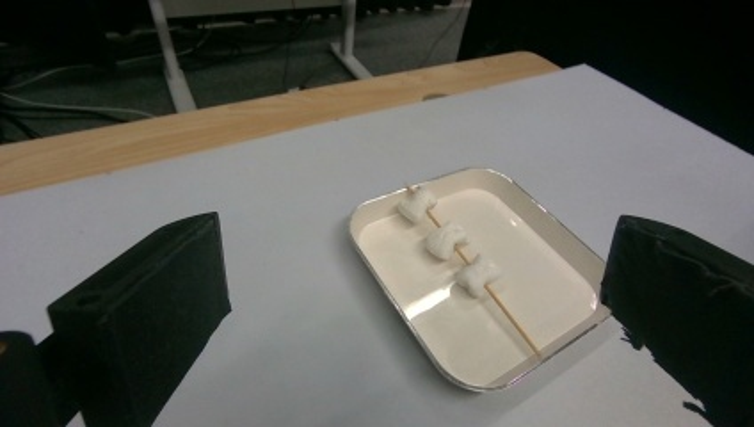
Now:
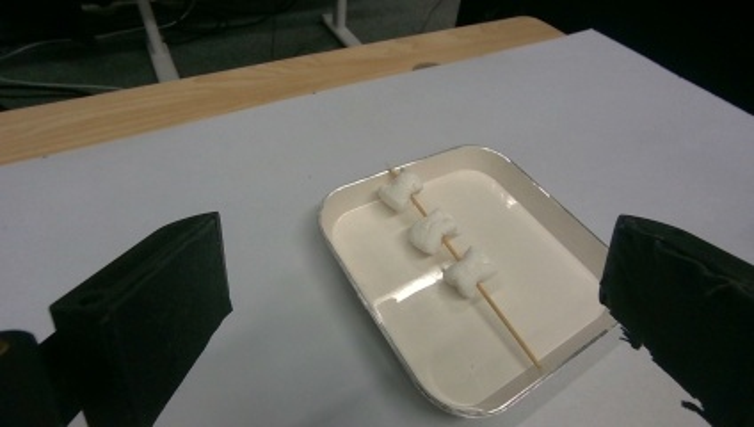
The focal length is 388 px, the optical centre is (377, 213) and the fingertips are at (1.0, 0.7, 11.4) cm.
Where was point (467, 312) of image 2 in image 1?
[476, 309]
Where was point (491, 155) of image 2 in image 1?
[495, 176]
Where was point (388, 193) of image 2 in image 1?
[407, 207]
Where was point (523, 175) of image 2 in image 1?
[524, 193]
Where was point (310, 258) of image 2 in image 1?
[340, 262]
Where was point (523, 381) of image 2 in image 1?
[525, 366]
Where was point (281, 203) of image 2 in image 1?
[313, 216]
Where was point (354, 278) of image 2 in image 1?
[381, 278]
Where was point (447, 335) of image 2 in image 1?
[459, 328]
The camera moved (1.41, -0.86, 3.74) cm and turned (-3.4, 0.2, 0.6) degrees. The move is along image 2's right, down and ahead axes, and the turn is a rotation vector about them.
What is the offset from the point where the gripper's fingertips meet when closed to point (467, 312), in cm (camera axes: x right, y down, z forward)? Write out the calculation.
Match in image 1: (476, 309)
Lens distortion: small
Corrected for the turn = (476, 309) rotated by (3.4, -0.2, -0.6) degrees = (474, 284)
Disparity in y = 284 − 312 = -28 px
Pixels from centre = 284 − 213 = 71 px
Depth = (focal length × move down − pixels from centre × move ahead) ÷ disparity = (388 × (-0.86) − 71 × 3.74) ÷ (-28) = (-333.68 − 265.54) ÷ (-28) = -599.22 ÷ (-28) = 21.4 cm
Right of the camera = (x − centre x) × depth ÷ focal length = (467 − 377) × 21.4 ÷ 388 = 5.0 cm
Down from the camera = (y − centre y) × depth ÷ focal length = (312 − 213) × 21.4 ÷ 388 = 5.5 cm
From the fingertips = (right, down, depth) − fingertips = (5.0, 5.5, 21.4) − (1.0, 0.7, 11.4) = (4.0, 4.8, 10.0) cm
Between the fingers? no
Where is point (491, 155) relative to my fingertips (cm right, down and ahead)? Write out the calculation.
Match in image 1: (495, 176)
Lens distortion: small
Corrected for the turn = (495, 176) rotated by (3.4, -0.2, -0.6) degrees = (494, 151)
Disparity in y = 151 − 155 = -4 px, too small to triangulate
Depth by eye ≈ 28.5 cm
Right of the camera = (x − centre x) × depth ÷ focal length = (491 − 377) × 28.5 ÷ 388 = 8.4 cm
Down from the camera = (y − centre y) × depth ÷ focal length = (155 − 213) × 28.5 ÷ 388 = -4.3 cm
From the fingertips = (right, down, depth) − fingertips = (8.4, -4.3, 28.5) − (1.0, 0.7, 11.4) = (7.4, -5.0, 17.1) cm
Between the fingers? no
